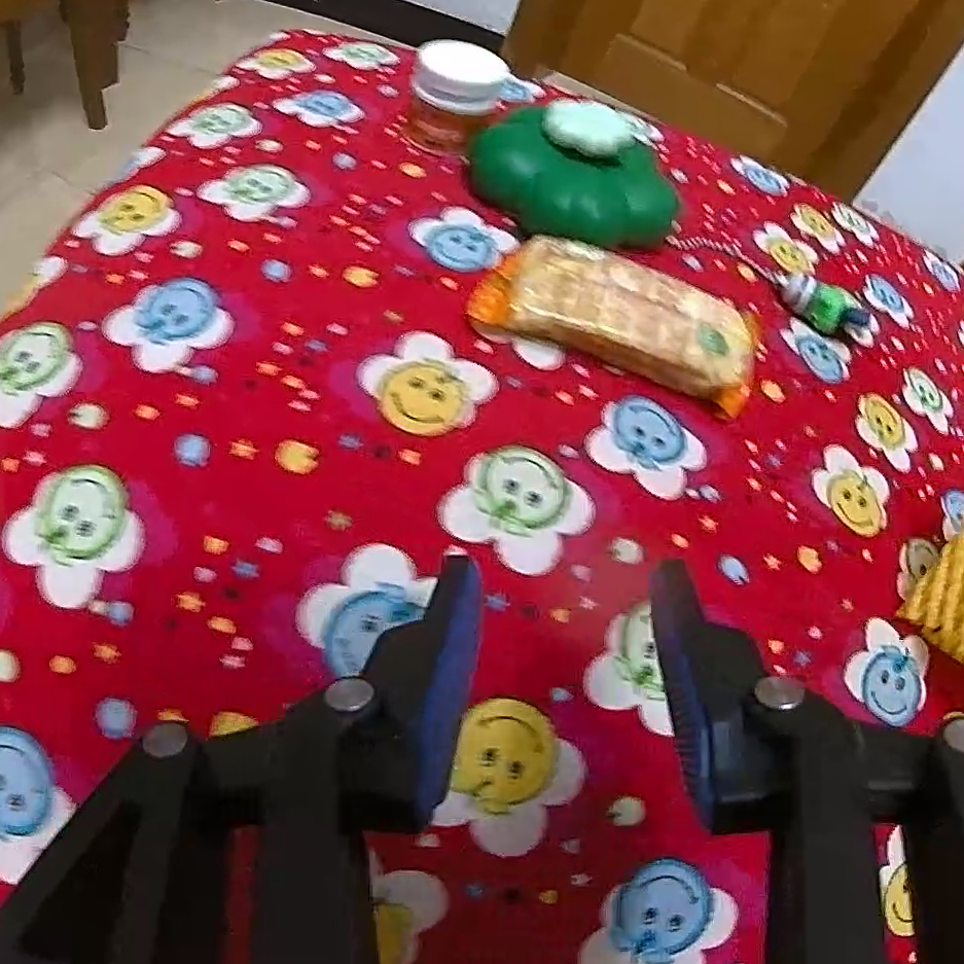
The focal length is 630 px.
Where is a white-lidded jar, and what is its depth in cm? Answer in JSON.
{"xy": [459, 78], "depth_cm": 23.6}
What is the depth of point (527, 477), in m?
0.180
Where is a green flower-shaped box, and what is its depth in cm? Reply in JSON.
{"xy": [568, 167], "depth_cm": 24.6}
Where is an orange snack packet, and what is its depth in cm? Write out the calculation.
Position in the image: (562, 291)
Edge pixels: (496, 269), (753, 366)
Size in the image = √((753 - 496)² + (366 - 269)²) = 275 px
True size ≈ 9.6 cm
Distance from the camera = focal length × true size / size in the image = 630 × 9.6 / 275 = 22.0 cm
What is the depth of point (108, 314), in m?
0.159
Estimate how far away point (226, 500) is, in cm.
14.4
